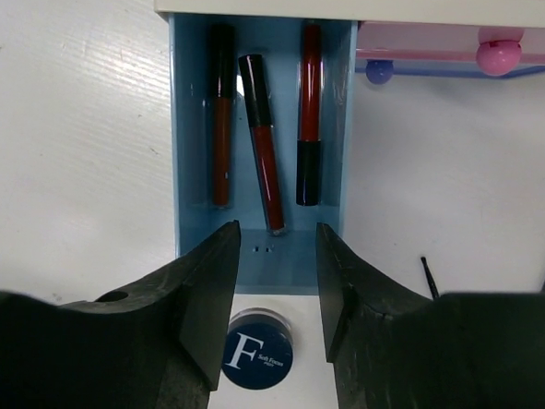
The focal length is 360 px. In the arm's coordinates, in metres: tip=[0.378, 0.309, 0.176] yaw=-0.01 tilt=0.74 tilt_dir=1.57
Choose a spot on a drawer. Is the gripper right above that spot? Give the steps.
Drawer: at (277, 265)
Spot straight below the gripper: (281, 204)
Gap right in the image ≈ -0.001 m
Gap up in the image ≈ -0.025 m
Image right, in the arm's axes = (cos(yaw), sin(yaw)) = (cos(-0.01), sin(-0.01)) = (1.000, -0.010)
Image up, in the arm's axes = (-sin(yaw), cos(yaw)) = (0.010, 1.000)
Move = gap right · image right + gap up · image up = -0.001 · (1.000, -0.010) + (-0.025) · (0.010, 1.000) = (-0.001, -0.025) m
New position = tip + move = (0.378, 0.309) + (-0.001, -0.025) = (0.377, 0.284) m
Length of the move = √((-0.001)² + (-0.025)²) = 0.025 m
Lined up (within 0.02 m)? 0.025 ≥ 0.02, so no
